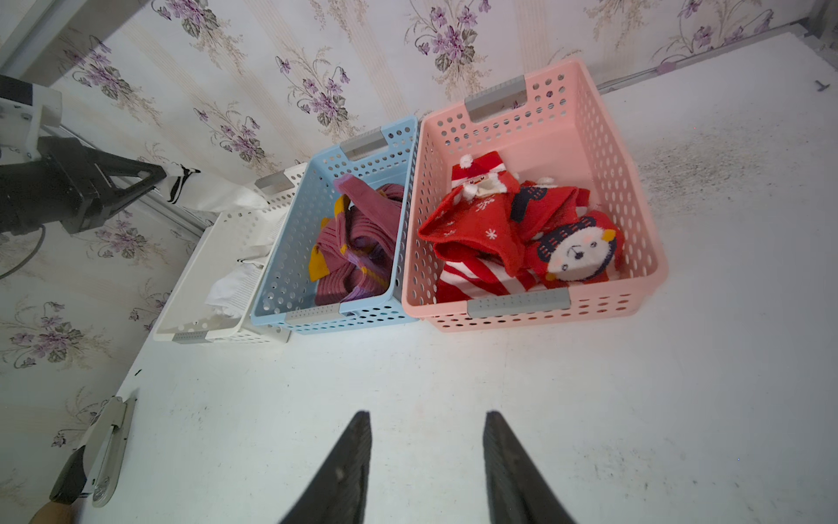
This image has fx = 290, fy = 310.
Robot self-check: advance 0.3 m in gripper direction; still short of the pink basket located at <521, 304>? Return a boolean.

False

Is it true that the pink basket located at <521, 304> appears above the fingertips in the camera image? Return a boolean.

True.

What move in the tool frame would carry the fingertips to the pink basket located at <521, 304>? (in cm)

It's 8 cm to the right, 5 cm down and 13 cm forward.

